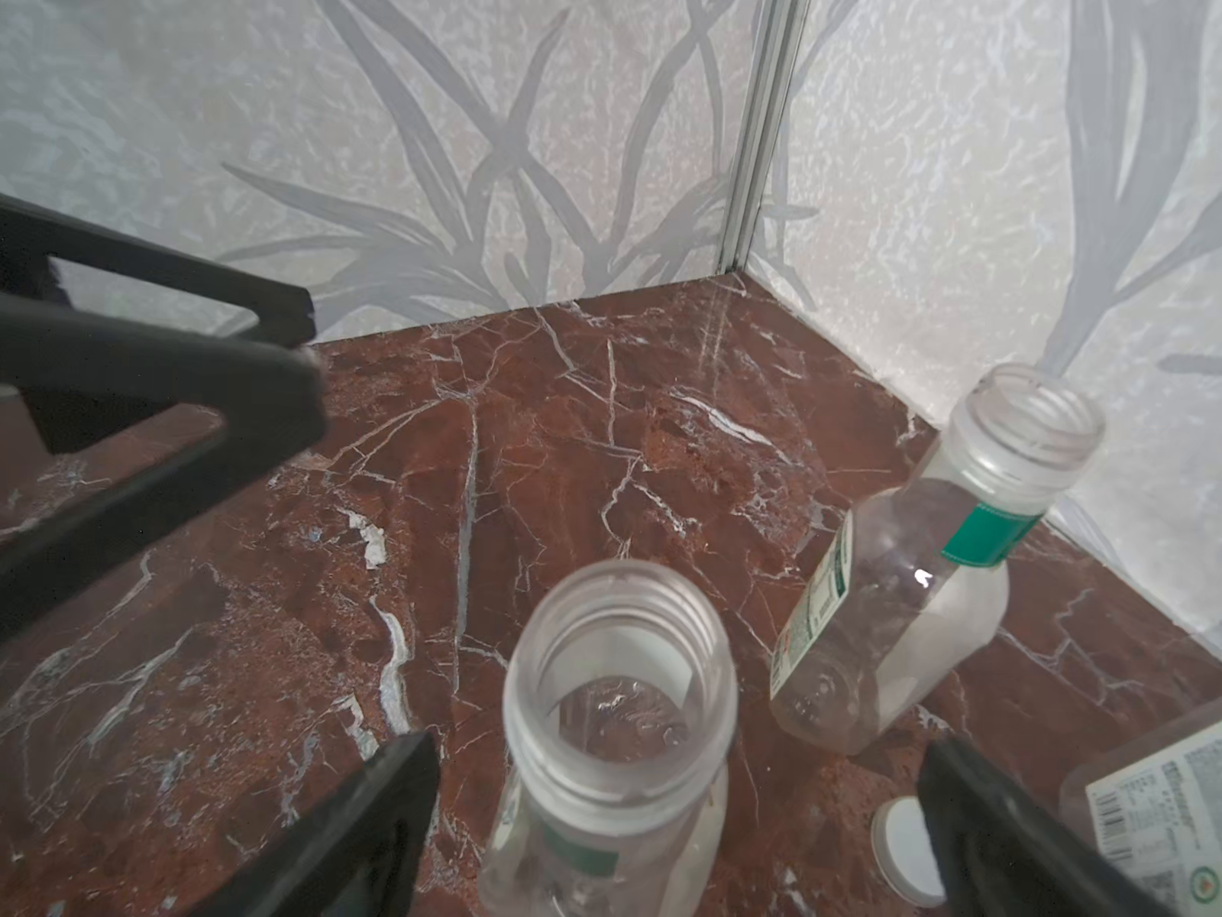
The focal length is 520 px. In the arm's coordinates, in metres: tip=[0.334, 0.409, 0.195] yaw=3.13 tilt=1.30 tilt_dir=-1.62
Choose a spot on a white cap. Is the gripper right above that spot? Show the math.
White cap: at (897, 835)
Where the gripper would land: (678, 757)
Offset right in the image ≈ 0.130 m
Offset up in the image ≈ 0.036 m, ignoring height (the point only appears below the landing spot because of the viewpoint)
Image right, in the arm's axes = (cos(yaw), sin(yaw)) = (cos(3.13), sin(3.13)) = (-1.000, 0.012)
Image up, in the arm's axes = (-sin(yaw), cos(yaw)) = (-0.012, -1.000)
Move = offset right · image right + offset up · image up = 0.130 · (-1.000, 0.012) + 0.036 · (-0.012, -1.000) = (-0.130, -0.034) m
Goal = tip + move = (0.334, 0.409) + (-0.130, -0.034) = (0.204, 0.375) m
Distance to move = √((-0.130)² + (-0.034)²) = 0.134 m
Lined up (within 0.02 m)? 0.134 ≥ 0.02, so no
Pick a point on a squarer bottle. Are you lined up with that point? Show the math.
Squarer bottle: at (902, 606)
Where the gripper would land: (678, 757)
Offset right in the image ≈ 0.094 m
Offset up in the image ≈ 0.075 m
Image right, in the arm's axes = (cos(yaw), sin(yaw)) = (cos(3.13), sin(3.13)) = (-1.000, 0.012)
Image up, in the arm's axes = (-sin(yaw), cos(yaw)) = (-0.012, -1.000)
Move = offset right · image right + offset up · image up = 0.094 · (-1.000, 0.012) + 0.075 · (-0.012, -1.000) = (-0.095, -0.074) m
Goal = tip + move = (0.334, 0.409) + (-0.095, -0.074) = (0.239, 0.335) m
Distance to move = √((-0.095)² + (-0.074)²) = 0.120 m
Lined up (within 0.02 m)? 0.120 ≥ 0.02, so no
